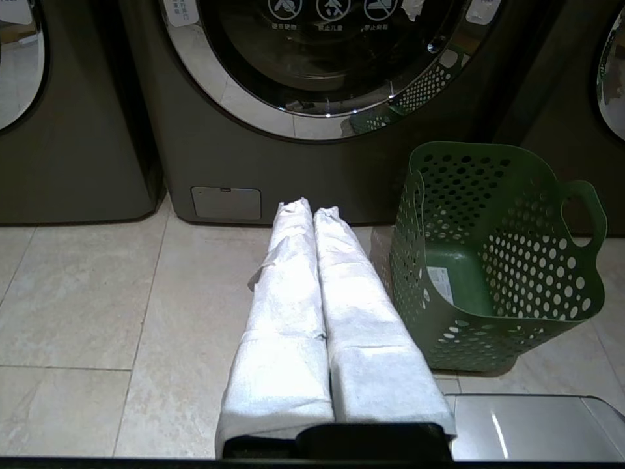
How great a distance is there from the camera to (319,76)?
76.7 cm

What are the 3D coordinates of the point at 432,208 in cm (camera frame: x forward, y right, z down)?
(100.0, 27.0, -5.8)

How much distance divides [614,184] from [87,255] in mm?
1227

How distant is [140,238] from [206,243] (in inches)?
6.73

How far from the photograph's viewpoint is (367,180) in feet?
3.21

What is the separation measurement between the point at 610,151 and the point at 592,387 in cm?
48.1

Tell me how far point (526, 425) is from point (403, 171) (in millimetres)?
550

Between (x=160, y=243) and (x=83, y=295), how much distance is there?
216 mm

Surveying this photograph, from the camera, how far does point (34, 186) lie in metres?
0.92

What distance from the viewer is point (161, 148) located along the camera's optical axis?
88.1 cm

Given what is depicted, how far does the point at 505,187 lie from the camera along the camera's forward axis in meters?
0.93

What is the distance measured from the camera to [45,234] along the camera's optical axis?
3.377 ft

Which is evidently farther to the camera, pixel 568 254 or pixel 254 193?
pixel 254 193

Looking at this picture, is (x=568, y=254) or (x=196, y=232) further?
(x=196, y=232)

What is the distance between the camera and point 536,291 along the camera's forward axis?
82.9 cm

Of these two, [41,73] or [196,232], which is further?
[196,232]

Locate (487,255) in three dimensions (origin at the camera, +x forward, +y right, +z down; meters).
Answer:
(1.012, 0.397, 0.048)

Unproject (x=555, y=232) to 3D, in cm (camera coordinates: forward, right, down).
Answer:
(79.9, 43.2, -0.2)

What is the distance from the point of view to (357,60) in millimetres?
750

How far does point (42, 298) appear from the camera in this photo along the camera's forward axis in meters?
0.93

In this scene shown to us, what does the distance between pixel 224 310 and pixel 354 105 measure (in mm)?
514
